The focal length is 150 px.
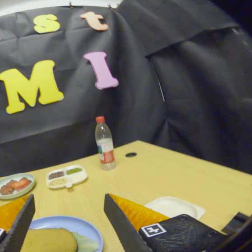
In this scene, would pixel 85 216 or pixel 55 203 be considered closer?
pixel 85 216

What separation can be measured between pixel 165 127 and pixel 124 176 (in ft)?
2.50

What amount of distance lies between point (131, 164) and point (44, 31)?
3.582 ft

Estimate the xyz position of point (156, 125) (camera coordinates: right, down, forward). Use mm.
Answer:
(238, -4, 1101)

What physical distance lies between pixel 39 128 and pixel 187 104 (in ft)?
3.18

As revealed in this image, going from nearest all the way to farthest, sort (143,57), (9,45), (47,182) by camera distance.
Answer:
(47,182) → (9,45) → (143,57)

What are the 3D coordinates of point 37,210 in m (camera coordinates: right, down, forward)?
(-0.225, 0.285, 0.287)

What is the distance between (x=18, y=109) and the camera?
648 millimetres

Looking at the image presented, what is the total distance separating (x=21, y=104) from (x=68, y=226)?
0.76m

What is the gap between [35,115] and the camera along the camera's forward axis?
0.70 metres

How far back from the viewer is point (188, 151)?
40.12 inches

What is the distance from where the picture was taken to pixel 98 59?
2.934 ft

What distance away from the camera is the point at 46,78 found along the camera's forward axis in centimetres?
73.3

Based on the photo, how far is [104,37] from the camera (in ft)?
2.99

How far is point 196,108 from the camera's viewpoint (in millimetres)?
881

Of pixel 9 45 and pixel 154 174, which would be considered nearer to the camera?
pixel 154 174

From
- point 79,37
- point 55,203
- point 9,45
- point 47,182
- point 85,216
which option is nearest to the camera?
point 85,216

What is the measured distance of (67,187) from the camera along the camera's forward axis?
0.42 metres

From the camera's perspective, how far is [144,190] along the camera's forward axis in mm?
380

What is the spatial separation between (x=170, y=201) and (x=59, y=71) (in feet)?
3.02

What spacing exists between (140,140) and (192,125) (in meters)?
0.42

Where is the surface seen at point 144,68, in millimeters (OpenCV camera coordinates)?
(178, -491, 1032)

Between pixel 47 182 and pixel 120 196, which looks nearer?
pixel 120 196
